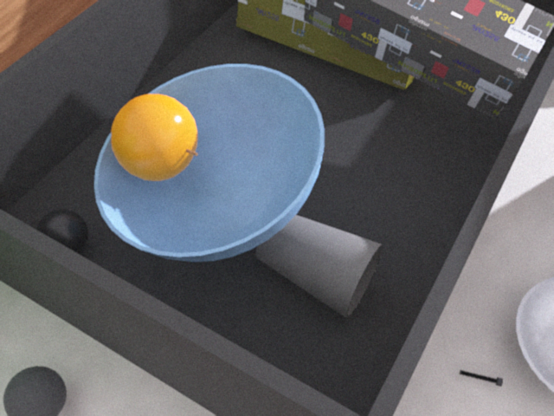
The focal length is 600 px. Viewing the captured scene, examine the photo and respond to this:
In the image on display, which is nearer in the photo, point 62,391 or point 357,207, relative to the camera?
point 62,391

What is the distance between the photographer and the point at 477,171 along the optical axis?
0.597 m

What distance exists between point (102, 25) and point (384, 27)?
0.264 metres

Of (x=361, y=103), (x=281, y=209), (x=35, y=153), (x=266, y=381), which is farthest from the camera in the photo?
(x=361, y=103)

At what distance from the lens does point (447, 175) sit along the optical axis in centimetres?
59.3

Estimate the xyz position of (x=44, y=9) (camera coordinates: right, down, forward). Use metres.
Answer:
(-0.356, -0.304, 0.920)

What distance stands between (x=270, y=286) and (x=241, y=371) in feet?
0.556

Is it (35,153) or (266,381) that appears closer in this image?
(266,381)

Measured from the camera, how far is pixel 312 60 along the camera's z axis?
2.294 feet

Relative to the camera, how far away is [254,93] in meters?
0.517

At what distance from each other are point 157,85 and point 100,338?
0.310 metres

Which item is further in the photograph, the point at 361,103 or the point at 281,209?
the point at 361,103

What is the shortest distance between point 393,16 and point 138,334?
340 millimetres

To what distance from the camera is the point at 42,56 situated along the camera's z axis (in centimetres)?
52.1

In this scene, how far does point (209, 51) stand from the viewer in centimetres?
70.7

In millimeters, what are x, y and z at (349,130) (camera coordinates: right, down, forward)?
(76, -81, 630)

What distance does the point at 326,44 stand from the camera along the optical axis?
66.2 cm

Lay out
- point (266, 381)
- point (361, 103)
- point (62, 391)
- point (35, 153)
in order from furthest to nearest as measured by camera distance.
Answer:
1. point (361, 103)
2. point (35, 153)
3. point (62, 391)
4. point (266, 381)

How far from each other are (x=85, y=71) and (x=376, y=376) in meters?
0.385

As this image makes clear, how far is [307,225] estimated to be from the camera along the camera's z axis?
0.483m

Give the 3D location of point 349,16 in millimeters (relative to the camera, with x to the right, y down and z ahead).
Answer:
(67, -177, 557)

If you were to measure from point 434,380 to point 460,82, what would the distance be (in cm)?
26.4

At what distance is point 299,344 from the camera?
1.582ft
